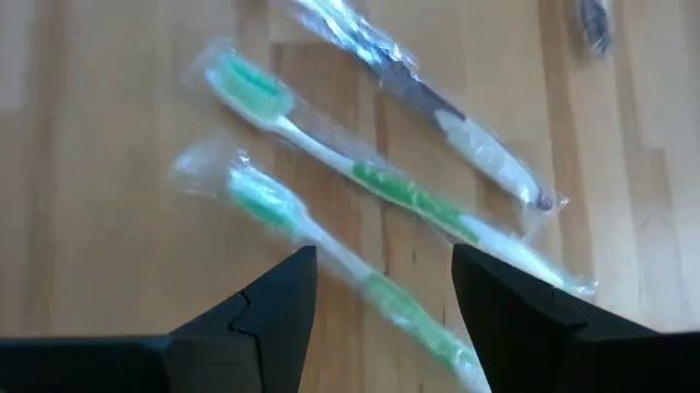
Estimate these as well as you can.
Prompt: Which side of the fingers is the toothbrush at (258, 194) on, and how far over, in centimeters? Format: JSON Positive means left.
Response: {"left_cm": 4.7}

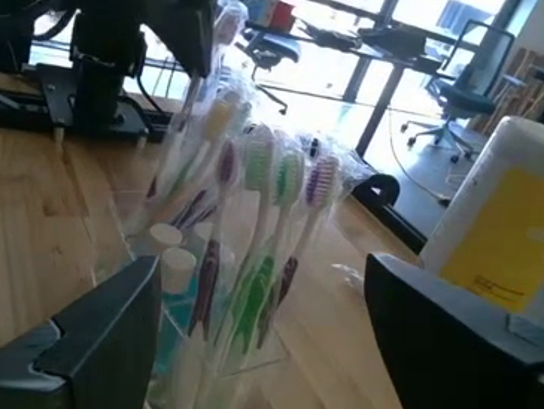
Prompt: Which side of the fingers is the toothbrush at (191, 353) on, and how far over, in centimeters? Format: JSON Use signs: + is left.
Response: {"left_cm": 3.1}

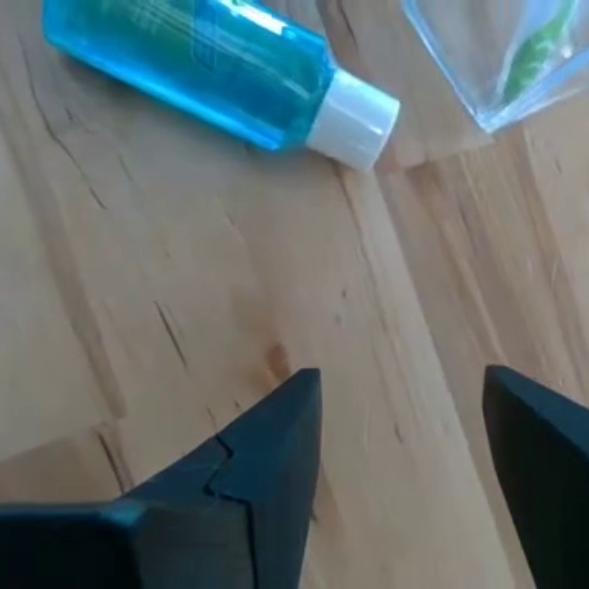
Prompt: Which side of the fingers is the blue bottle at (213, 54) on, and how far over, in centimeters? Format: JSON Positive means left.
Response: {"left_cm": 4.6}

